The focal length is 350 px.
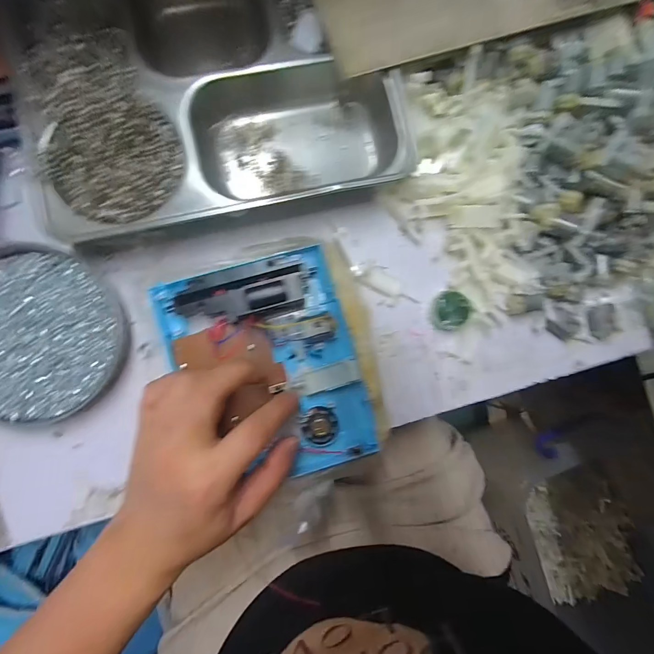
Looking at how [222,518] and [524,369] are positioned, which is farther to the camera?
[524,369]

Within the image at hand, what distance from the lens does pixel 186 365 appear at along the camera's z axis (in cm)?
26.2

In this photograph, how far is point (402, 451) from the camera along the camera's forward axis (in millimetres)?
369

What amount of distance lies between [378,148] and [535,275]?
0.18m

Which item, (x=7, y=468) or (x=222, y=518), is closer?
(x=222, y=518)

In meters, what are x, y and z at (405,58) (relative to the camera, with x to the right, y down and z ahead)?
(0.062, -0.214, 0.282)

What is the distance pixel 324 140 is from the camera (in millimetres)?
312

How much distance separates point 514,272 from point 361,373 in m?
0.17

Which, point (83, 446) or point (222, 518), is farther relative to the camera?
point (83, 446)

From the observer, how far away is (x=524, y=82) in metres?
0.29

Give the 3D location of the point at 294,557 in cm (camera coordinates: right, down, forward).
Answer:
(-3.1, 22.1, 33.8)

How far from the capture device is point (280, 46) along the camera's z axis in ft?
0.94

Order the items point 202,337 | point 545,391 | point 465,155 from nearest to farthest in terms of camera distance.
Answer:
point 202,337 < point 465,155 < point 545,391

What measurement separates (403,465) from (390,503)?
0.128 feet

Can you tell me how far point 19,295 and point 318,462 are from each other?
26.9 centimetres

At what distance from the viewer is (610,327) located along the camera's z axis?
0.32 metres

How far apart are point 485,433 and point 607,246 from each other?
0.65 meters

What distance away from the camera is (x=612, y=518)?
80.6 centimetres

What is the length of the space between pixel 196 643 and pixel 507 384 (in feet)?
1.19

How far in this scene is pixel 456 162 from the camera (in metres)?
0.30

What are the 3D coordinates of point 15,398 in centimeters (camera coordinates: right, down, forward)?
(-24.0, 5.5, 27.3)

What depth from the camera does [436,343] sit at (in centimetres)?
31.4

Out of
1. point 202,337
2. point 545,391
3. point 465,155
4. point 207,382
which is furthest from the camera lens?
point 545,391
